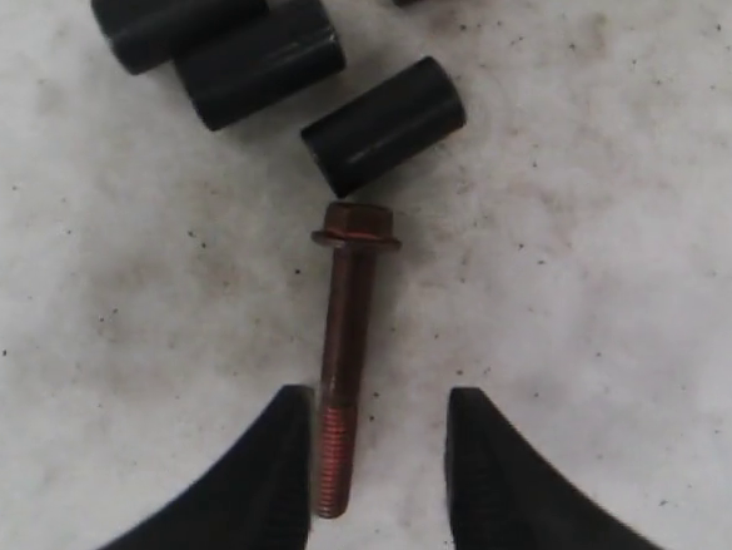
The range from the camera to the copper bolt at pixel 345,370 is 140 mm.
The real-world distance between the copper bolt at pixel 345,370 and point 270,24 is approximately 76 mm.
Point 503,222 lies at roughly 147 mm from the camera.
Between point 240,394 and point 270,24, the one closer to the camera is point 270,24.
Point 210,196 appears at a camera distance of 143 mm.
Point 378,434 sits 151 mm from the camera.
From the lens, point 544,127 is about 146 mm away.
